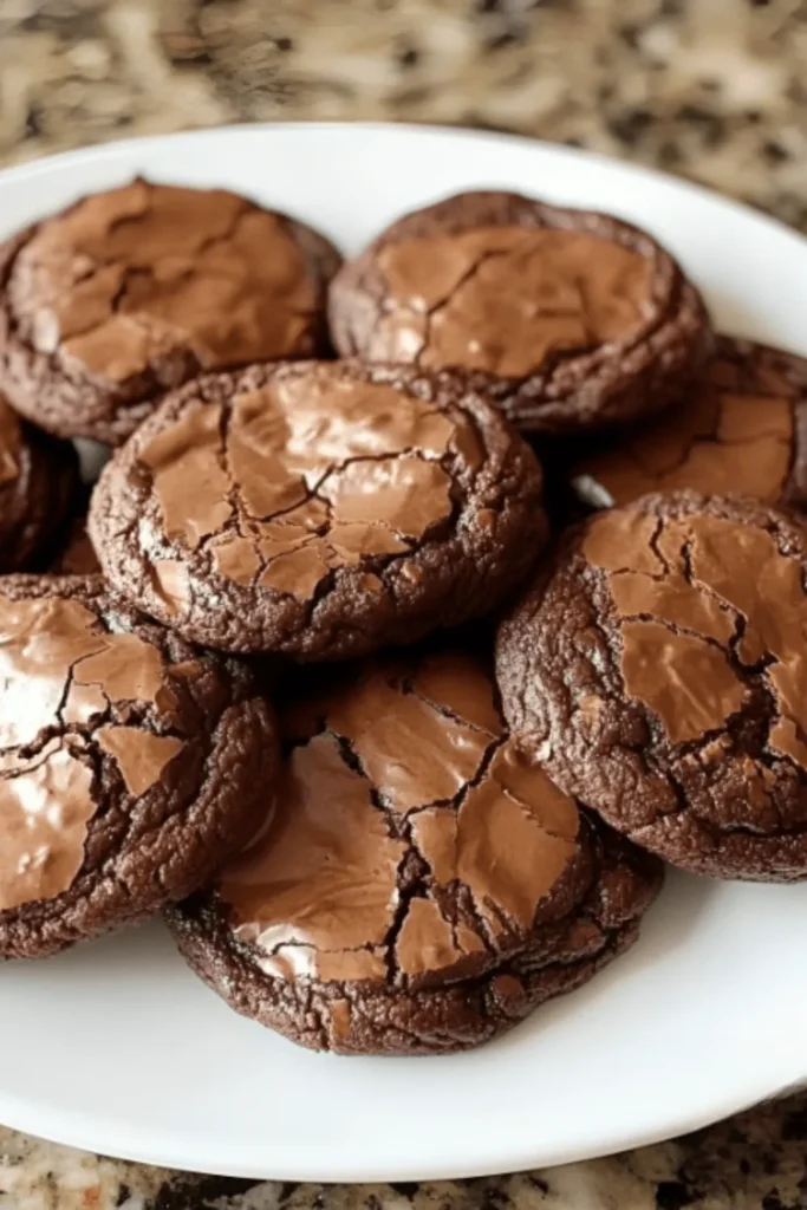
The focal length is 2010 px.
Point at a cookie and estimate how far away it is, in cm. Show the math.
Location: (410, 873)
Opposite edges: (189, 957), (577, 812)
Span in the image = sqrt((577 - 189)^2 + (957 - 812)^2) = 414 px
True span ≈ 6.6 cm
Depth = focal length * true span / span in the image = 2010 * 6.6 / 414 = 32.0 cm
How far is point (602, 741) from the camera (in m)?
0.317
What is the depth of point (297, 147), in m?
0.419
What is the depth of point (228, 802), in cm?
31.3
